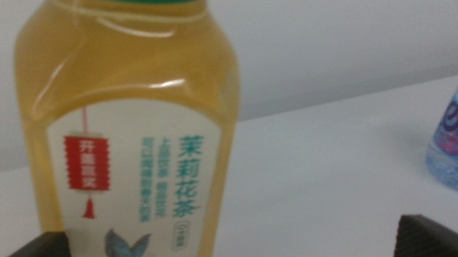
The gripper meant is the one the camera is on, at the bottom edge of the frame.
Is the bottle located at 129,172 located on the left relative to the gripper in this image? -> yes
